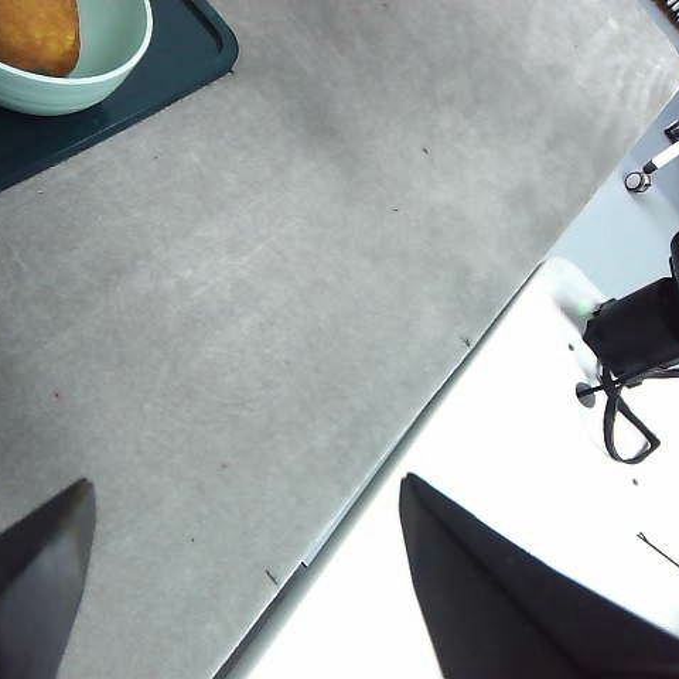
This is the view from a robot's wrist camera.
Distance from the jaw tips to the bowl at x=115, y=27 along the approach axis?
The bowl: 30.4 centimeters.
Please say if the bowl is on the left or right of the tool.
Left, that's it.
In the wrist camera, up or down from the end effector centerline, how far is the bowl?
Just 10.9 centimeters up.
